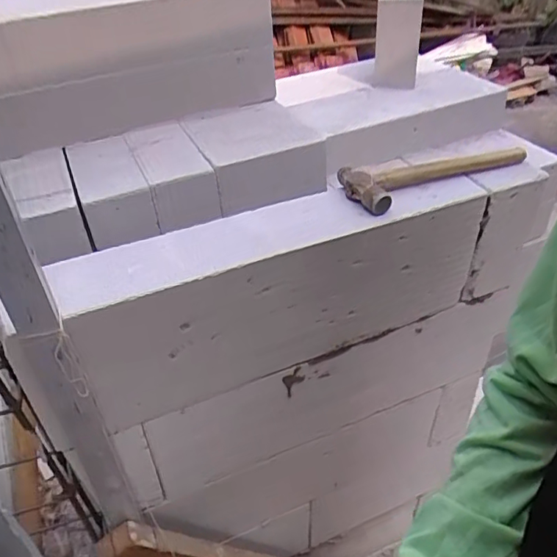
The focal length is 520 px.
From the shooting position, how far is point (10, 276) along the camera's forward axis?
427 mm

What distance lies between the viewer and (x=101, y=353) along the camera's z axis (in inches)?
22.18

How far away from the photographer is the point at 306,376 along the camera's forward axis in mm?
743

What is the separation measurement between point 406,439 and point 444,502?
0.637 meters

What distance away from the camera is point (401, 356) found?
2.682 ft

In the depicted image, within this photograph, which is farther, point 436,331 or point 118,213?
point 436,331

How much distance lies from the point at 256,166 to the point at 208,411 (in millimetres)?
370

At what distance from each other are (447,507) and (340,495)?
0.677 meters

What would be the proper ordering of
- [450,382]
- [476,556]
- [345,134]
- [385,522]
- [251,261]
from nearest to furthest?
[476,556]
[251,261]
[450,382]
[345,134]
[385,522]

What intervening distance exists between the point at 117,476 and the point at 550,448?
1.594 ft

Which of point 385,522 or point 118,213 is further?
point 385,522

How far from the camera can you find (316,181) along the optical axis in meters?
0.888

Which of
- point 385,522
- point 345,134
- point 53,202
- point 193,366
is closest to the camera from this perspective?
point 193,366

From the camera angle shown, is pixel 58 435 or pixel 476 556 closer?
pixel 476 556

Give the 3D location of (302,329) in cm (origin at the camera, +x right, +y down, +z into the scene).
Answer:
(3.1, 6.6, 67.8)

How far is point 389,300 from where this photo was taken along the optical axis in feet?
2.356

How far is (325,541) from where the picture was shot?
3.679ft

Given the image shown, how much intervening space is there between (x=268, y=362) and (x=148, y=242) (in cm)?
22.4

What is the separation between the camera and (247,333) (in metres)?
0.639

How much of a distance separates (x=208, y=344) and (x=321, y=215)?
20.6 cm

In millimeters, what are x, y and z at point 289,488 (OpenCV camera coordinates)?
(20, 370, 926)

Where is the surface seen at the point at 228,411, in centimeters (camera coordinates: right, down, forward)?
(-6.9, 18.2, 71.7)

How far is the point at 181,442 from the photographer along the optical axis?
718 mm
